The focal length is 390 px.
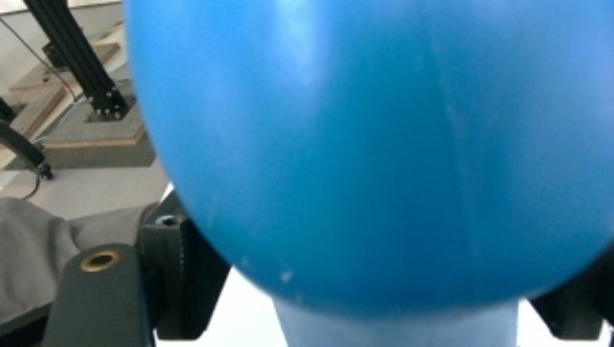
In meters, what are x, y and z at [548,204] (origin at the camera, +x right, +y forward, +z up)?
(0.028, 0.044, -0.004)

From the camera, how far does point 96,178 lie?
134.7 centimetres

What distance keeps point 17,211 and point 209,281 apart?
407 mm

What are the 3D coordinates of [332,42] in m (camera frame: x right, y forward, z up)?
(0.002, 0.036, 0.012)

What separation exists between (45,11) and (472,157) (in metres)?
1.613

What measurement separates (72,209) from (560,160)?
4.723 feet

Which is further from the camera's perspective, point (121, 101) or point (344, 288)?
point (121, 101)

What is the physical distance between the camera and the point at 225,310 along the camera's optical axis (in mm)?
188

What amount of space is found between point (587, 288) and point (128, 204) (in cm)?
131.1

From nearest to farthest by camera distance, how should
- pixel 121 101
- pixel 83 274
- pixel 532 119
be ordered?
pixel 532 119 → pixel 83 274 → pixel 121 101

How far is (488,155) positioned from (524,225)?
0.43 inches

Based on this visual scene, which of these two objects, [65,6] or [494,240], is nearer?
[494,240]

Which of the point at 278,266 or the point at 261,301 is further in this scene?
the point at 261,301

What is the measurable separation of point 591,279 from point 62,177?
1.595 meters

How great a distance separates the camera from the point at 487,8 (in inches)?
1.40

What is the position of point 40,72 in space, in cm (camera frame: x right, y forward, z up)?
(-133.6, 199.6, 50.8)

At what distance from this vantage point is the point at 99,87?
149.9 cm

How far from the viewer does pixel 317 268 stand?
4.6 cm

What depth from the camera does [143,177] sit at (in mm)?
1309

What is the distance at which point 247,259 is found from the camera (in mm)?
51

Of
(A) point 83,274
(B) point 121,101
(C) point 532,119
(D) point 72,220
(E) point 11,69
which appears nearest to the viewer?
(C) point 532,119

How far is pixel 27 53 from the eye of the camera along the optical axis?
2.221 metres

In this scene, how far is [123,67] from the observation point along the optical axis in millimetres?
1893
